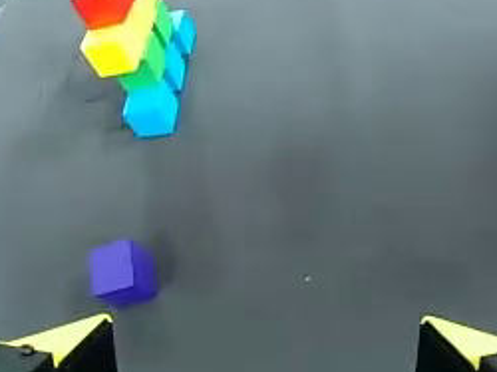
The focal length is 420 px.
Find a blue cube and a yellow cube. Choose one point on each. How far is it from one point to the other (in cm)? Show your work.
Blue cube: at (150, 112), depth ≈ 29.3 cm
Yellow cube: at (114, 50), depth ≈ 25.2 cm
Gap in the image plane ≈ 3.8 cm
Depth gap = 29.3 - 25.2 = 4.1 cm
Total distance = √(gap in the image plane² + depth gap²) = √(3.8² + 4.1²) = 5.6 cm
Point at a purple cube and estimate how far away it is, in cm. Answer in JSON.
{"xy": [122, 269], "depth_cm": 23.0}
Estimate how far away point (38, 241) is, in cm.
29.0
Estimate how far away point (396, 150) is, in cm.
26.6
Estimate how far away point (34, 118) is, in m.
0.363
